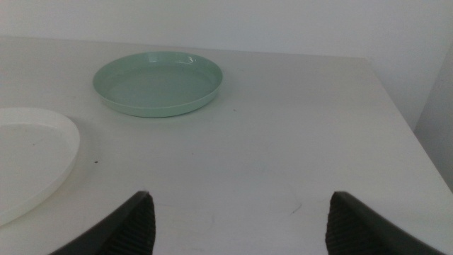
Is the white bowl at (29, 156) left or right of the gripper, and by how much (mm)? Left 217 mm.
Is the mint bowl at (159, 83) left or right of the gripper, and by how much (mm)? Left 110 mm.
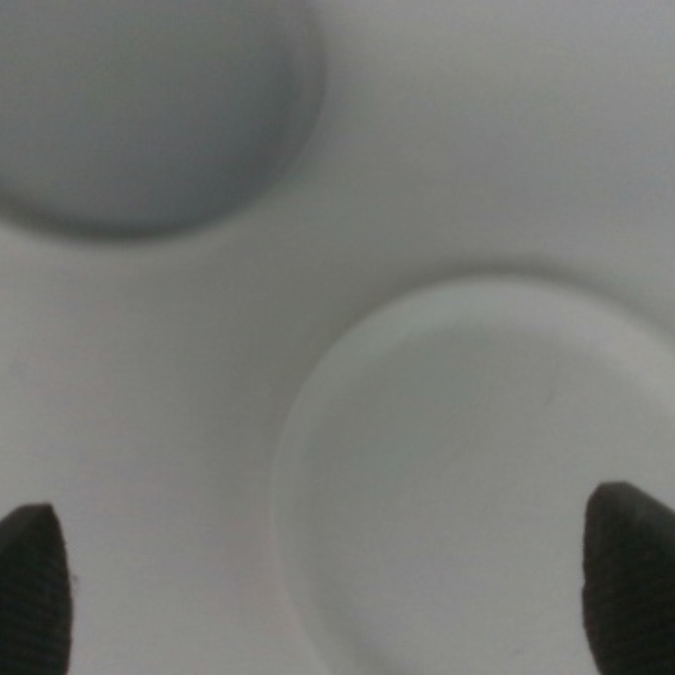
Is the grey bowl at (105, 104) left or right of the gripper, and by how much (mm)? Left 94 mm.
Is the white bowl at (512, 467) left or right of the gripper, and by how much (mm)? Right 81 mm.
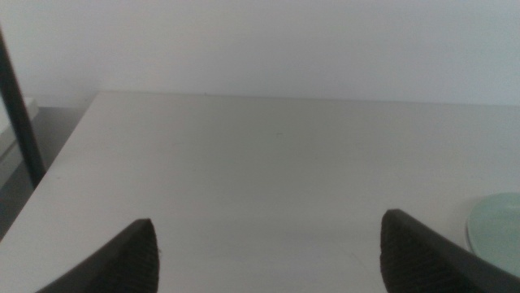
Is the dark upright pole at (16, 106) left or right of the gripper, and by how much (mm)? Left 270 mm.
